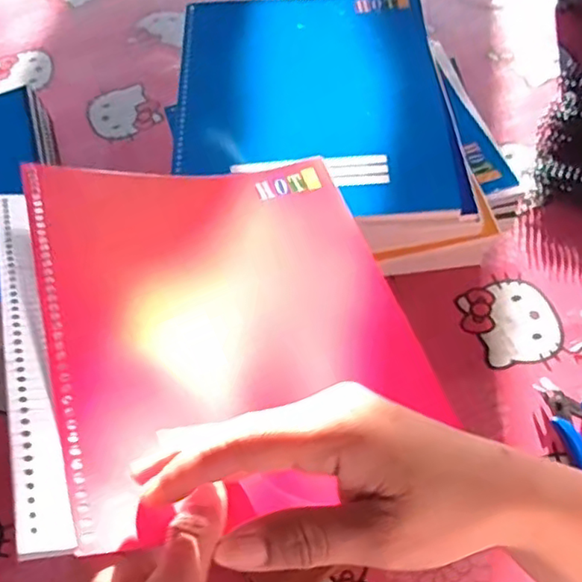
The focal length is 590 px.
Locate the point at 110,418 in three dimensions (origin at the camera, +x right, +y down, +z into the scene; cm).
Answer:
(-8.2, 5.9, 26.0)

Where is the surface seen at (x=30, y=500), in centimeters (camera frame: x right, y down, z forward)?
(-10.2, 8.2, 21.9)

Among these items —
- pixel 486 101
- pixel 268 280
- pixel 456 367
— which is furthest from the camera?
pixel 486 101

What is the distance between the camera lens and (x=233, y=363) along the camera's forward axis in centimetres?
31.4

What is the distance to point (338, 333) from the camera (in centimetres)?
34.3

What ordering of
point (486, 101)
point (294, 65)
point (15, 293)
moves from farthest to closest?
1. point (486, 101)
2. point (294, 65)
3. point (15, 293)

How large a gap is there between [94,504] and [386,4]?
477 millimetres

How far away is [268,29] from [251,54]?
0.116 ft

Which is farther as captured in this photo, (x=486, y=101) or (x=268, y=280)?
(x=486, y=101)

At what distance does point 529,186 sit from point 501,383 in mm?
201

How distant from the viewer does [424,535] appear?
194mm

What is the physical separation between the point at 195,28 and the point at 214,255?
10.21 inches

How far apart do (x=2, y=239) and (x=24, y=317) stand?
7.4 cm

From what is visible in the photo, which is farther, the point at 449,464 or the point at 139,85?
the point at 139,85

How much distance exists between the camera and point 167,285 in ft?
1.113

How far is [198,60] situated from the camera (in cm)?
51.1

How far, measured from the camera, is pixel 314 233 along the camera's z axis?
1.287ft

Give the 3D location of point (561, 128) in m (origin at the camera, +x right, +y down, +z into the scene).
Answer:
(0.248, -0.143, 0.580)

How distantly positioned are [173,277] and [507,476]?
214 millimetres

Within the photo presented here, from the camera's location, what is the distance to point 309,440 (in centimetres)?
19.3

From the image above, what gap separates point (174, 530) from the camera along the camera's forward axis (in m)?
0.228

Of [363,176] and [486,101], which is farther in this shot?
[486,101]

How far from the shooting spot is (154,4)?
77.6 centimetres
